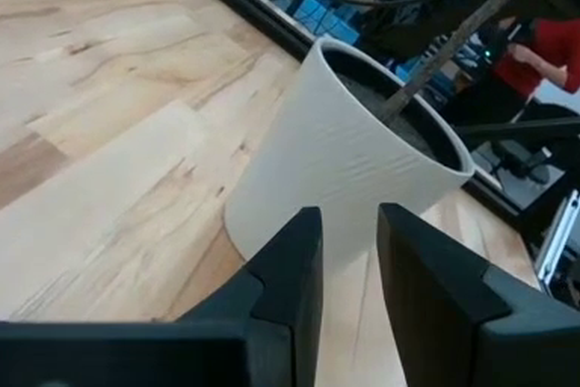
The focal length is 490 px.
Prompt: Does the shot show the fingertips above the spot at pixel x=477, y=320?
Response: yes

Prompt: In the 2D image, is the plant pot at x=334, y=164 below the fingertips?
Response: no

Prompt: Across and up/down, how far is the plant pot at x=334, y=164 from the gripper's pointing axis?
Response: right by 0.7 centimeters; down by 5.2 centimeters

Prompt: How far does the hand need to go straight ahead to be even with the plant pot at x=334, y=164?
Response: 16.2 centimeters

